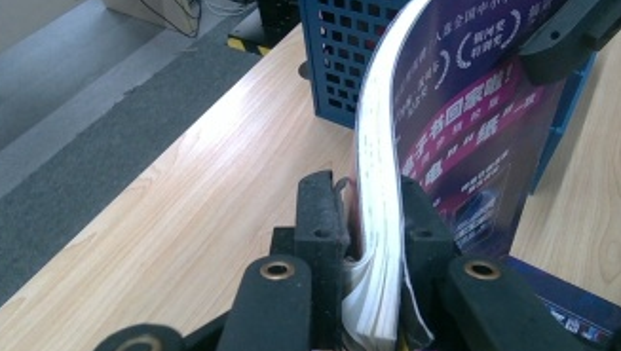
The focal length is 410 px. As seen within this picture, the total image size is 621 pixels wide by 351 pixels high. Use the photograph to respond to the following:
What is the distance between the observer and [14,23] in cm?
123.7

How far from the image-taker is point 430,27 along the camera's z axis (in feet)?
0.331

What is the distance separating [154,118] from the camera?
145.0 centimetres

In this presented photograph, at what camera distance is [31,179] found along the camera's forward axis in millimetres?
1330

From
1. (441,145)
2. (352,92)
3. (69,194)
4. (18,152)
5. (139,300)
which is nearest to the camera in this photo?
(441,145)

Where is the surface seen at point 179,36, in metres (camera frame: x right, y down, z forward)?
(-0.557, -0.589, 1.763)

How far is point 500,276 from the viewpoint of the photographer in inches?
2.67

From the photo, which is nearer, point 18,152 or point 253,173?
point 253,173

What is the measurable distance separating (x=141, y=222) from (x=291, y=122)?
205 millimetres

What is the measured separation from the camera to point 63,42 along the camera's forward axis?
1835 millimetres

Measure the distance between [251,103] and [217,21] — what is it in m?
1.440

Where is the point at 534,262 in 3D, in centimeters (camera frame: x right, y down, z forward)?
(19.9, 7.8, 36.0)

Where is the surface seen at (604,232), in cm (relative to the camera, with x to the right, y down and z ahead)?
(27.0, 5.2, 37.1)

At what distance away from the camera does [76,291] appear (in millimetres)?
392

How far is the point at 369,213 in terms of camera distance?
0.252 ft

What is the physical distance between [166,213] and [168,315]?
0.114 metres

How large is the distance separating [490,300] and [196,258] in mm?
371

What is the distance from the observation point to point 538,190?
406 millimetres

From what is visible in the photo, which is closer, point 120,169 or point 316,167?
point 316,167

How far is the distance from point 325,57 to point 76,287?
337mm

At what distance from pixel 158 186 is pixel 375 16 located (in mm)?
291

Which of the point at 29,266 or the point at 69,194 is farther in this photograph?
the point at 69,194

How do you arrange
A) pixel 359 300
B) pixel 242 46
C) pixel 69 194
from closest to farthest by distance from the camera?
pixel 359 300 → pixel 69 194 → pixel 242 46
